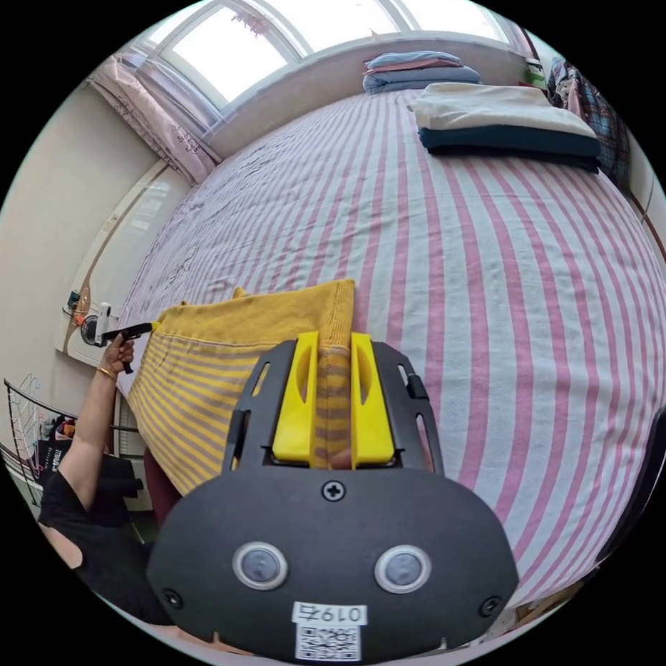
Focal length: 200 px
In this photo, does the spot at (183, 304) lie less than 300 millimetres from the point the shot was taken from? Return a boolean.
False
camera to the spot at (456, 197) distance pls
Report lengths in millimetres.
~260 millimetres.
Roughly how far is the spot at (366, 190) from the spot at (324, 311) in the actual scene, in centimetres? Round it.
~31 centimetres.
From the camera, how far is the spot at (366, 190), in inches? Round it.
~15 inches.
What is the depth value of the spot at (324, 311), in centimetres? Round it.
~27 centimetres.
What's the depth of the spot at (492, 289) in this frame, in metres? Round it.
~0.19 metres.
